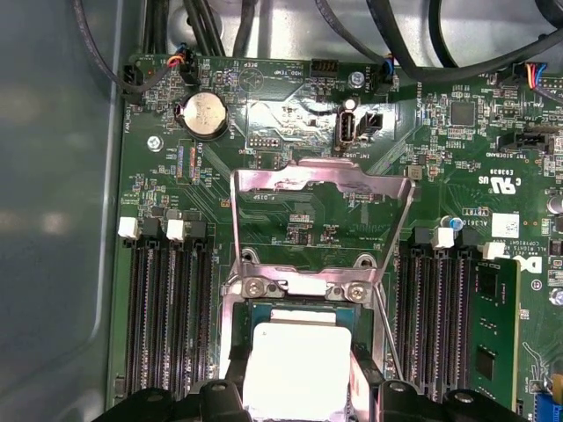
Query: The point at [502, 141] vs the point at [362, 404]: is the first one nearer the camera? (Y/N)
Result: N
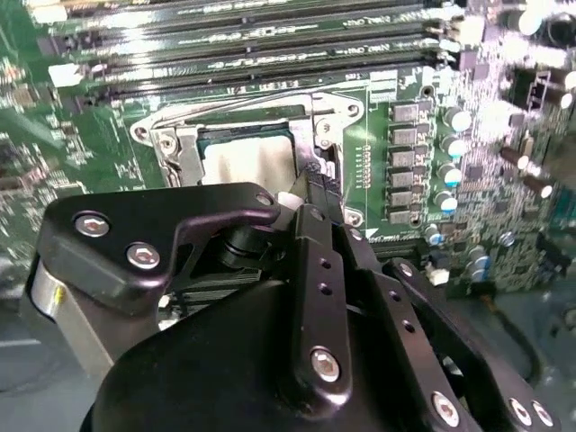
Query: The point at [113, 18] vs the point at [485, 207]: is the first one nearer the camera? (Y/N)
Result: Y
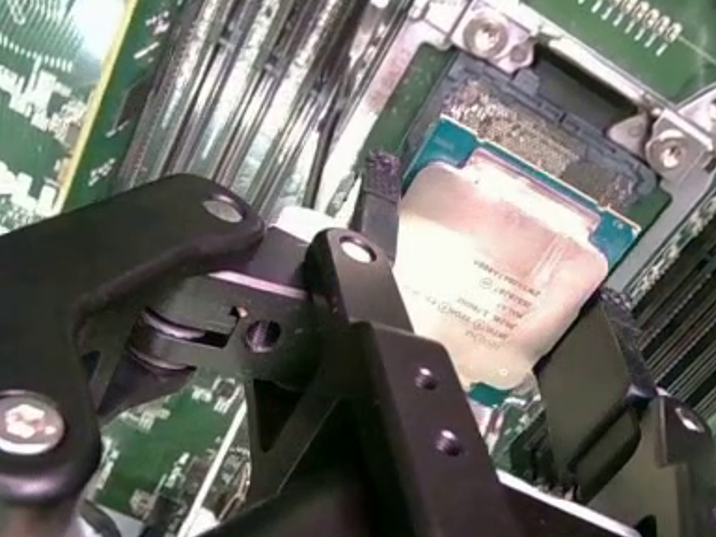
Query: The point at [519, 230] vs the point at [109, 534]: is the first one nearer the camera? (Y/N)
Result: Y
